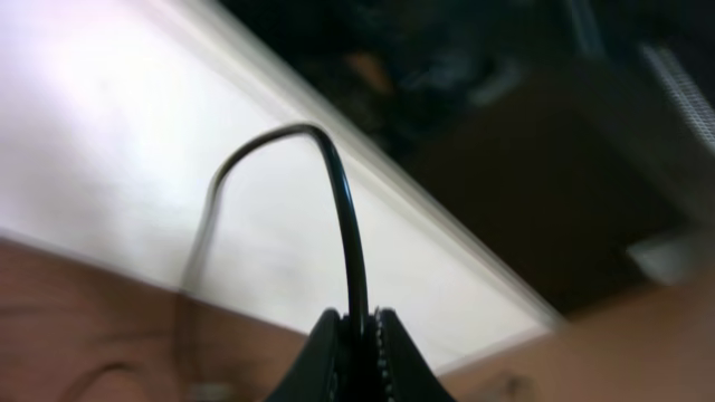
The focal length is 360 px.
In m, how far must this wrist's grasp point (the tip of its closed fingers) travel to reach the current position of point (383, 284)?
0.568

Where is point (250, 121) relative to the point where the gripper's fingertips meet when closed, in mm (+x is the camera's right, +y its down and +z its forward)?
(-112, -117, 279)

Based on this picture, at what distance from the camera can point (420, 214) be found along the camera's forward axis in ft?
1.771

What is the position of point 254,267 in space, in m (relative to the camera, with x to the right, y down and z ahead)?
(-0.162, 0.101, 0.556)

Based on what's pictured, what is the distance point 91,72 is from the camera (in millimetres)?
316

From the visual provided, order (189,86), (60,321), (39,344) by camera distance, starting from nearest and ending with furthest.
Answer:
(189,86), (39,344), (60,321)

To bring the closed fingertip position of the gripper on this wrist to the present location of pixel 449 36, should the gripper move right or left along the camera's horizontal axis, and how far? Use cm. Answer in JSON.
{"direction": "right", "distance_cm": 11.4}

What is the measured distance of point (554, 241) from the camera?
0.760 meters

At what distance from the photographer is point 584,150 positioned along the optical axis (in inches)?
23.40

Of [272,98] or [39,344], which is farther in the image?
[39,344]

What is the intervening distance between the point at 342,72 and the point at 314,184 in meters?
0.139

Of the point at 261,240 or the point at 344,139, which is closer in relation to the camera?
the point at 344,139

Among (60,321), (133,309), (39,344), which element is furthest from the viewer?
(133,309)

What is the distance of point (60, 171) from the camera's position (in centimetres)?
38.5

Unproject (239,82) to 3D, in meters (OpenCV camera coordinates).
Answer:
(-0.115, -0.114, 0.346)

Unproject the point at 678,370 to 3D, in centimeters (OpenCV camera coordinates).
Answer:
(65.2, 34.5, 73.6)

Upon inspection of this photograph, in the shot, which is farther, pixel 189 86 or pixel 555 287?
pixel 555 287

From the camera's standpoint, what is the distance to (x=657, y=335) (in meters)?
0.784

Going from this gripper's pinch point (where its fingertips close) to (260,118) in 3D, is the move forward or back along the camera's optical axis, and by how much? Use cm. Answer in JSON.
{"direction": "forward", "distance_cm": 28.0}

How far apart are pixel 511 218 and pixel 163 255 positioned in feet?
1.940

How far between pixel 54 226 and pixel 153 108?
9.04 inches

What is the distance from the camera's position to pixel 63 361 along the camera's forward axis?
0.416 metres

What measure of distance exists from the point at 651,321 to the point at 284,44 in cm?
95.1

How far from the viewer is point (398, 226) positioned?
0.537 metres

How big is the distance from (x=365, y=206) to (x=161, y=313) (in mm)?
345

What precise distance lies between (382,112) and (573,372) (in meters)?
0.805

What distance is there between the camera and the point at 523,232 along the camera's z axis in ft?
2.370
